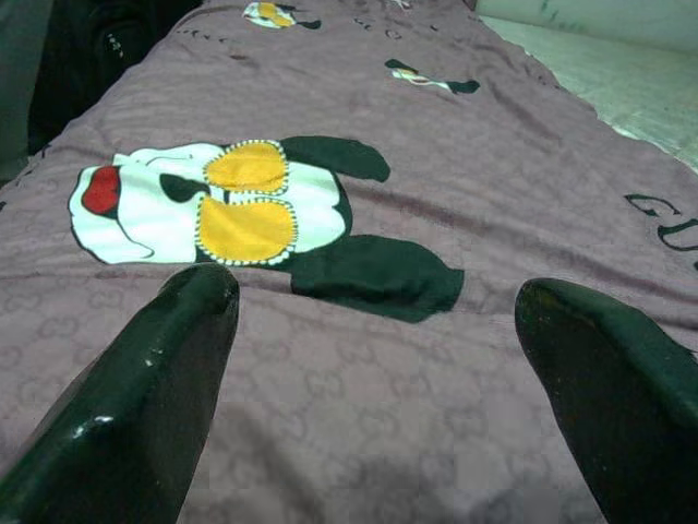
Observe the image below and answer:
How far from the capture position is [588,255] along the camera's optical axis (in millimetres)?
301

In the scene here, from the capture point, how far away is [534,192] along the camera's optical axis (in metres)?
0.392

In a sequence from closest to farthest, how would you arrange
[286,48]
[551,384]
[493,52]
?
1. [551,384]
2. [286,48]
3. [493,52]

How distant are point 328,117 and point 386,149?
8.6 cm

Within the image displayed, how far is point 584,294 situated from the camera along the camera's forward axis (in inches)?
3.33

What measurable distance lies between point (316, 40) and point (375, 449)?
673 millimetres

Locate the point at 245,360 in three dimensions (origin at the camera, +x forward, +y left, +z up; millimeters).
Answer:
(188, 45, -43)

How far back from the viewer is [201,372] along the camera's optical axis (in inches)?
3.08

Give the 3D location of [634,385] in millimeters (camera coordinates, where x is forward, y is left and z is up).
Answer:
(64, -41, -18)

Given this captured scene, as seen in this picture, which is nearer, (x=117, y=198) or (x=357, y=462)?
(x=357, y=462)

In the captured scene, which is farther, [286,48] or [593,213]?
[286,48]

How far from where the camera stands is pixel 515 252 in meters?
0.302

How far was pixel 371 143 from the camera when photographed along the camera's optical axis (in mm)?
424

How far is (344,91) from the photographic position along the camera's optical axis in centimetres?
53.9

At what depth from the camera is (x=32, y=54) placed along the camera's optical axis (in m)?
0.688

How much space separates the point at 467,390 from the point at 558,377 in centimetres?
10.8

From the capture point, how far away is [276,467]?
16.0 centimetres

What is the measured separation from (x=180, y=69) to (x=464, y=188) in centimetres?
36.7

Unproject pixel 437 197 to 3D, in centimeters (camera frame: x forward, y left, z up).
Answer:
(34.9, -6.7, 4.9)

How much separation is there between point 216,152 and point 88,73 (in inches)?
27.30

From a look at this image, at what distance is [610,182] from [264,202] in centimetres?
33.6

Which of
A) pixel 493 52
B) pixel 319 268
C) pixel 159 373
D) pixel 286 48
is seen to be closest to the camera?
pixel 159 373

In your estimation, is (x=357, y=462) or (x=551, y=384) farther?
(x=357, y=462)
